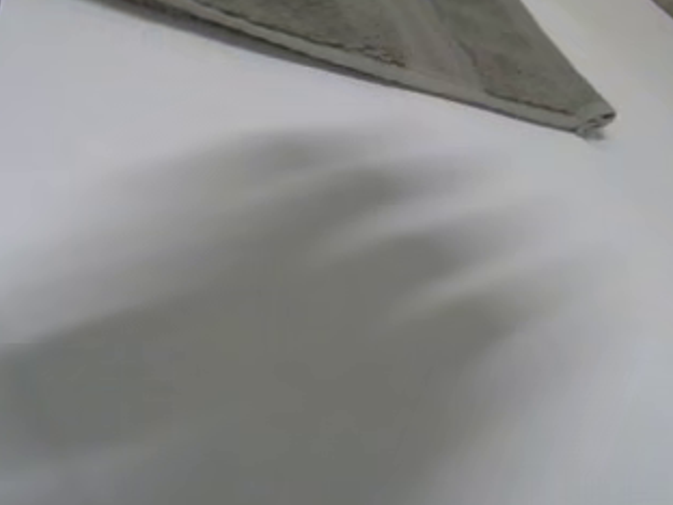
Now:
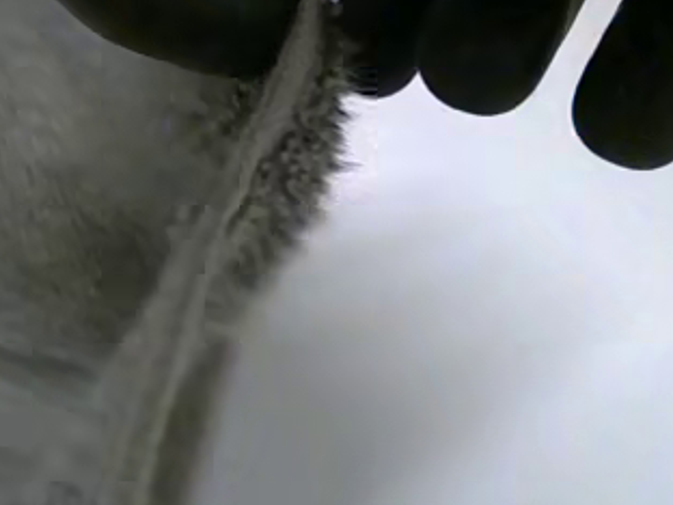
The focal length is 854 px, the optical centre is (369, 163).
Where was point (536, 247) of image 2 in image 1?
[602, 264]
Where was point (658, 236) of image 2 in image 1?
out of view
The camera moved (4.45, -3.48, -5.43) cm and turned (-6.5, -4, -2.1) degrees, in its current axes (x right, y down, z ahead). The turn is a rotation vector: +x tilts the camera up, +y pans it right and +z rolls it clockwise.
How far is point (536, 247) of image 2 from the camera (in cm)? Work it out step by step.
Same point in image 1: (602, 264)
Lens distortion: small
Without the rotation = (602, 264) rotated by (6.5, 4, 2.1) degrees = (663, 177)
Disparity in x = 663 - 536 = 127 px
Pixels from centre = 663 - 369 = 294 px
Depth = (focal length * move right - pixels from centre * move ahead) / disparity = (854 * 4.45 - 294 * (-5.43)) / 127 = (3800.3 - (-1596.42)) / 127 = 5396.72 / 127 = 42.5 cm
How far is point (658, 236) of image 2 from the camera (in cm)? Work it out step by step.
Same point in image 1: out of view, so can't triangulate
Depth ~ 45.7 cm
